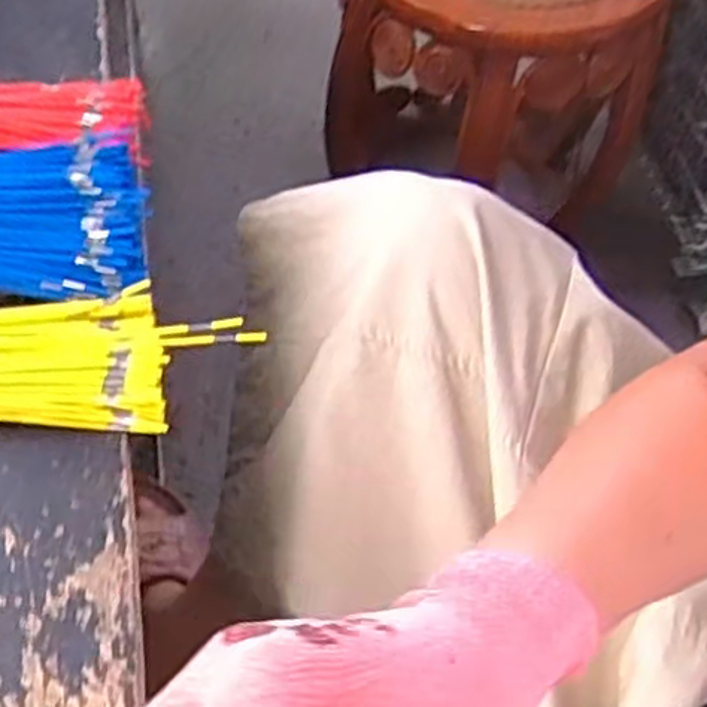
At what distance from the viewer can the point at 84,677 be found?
379 mm

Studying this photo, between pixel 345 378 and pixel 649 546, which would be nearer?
pixel 649 546

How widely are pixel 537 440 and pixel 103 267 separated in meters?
0.24

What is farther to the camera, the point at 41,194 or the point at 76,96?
the point at 76,96

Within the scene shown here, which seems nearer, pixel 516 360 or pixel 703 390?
pixel 703 390

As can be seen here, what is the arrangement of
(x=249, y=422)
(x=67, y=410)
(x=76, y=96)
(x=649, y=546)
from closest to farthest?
(x=649, y=546), (x=67, y=410), (x=76, y=96), (x=249, y=422)

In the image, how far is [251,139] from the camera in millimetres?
1283

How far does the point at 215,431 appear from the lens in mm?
1066

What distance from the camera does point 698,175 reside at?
3.513 ft

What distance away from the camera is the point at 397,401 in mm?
521

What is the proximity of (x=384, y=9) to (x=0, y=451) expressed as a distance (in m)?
0.67

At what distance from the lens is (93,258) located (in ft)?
1.58

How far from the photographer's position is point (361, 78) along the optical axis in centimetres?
124.3

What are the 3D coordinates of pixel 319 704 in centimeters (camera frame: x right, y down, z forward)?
(-0.8, 8.3, 21.9)

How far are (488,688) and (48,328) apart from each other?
30.0cm

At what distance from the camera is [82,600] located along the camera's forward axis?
39.9 cm

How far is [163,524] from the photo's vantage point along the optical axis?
786 mm

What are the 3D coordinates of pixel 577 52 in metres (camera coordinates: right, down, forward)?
(0.203, -0.276, 0.927)

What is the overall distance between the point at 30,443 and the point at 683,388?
0.29 m

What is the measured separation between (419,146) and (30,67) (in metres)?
0.79

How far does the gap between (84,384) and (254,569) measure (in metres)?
0.17

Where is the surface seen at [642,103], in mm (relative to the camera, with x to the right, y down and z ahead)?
(314, -274, 1118)

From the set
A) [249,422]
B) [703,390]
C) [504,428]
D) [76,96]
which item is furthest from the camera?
[249,422]
